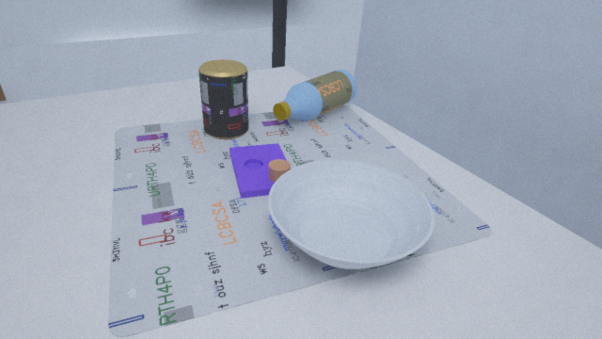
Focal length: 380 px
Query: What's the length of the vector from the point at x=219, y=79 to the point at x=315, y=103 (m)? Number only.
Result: 0.173
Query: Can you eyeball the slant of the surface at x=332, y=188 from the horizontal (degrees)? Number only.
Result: 50
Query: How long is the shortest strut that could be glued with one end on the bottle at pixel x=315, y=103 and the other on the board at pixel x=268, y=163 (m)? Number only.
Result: 0.060
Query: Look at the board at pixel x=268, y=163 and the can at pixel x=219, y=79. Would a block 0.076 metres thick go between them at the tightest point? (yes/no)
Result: No.
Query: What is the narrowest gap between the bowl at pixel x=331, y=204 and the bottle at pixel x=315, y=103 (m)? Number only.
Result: 0.178
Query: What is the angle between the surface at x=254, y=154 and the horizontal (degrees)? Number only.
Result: 1
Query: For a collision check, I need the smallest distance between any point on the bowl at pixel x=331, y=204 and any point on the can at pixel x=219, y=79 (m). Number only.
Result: 0.183
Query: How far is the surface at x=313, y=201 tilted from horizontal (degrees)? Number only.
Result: 49
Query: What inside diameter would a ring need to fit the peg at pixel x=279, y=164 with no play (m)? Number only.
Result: 0.029
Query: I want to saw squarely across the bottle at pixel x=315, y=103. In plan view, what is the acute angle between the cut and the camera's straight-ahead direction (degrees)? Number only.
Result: 50
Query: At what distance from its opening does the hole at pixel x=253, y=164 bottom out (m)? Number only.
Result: 0.006
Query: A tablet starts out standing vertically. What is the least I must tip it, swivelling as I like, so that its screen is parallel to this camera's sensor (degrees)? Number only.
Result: 33
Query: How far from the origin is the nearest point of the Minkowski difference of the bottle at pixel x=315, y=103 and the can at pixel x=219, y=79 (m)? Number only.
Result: 0.042
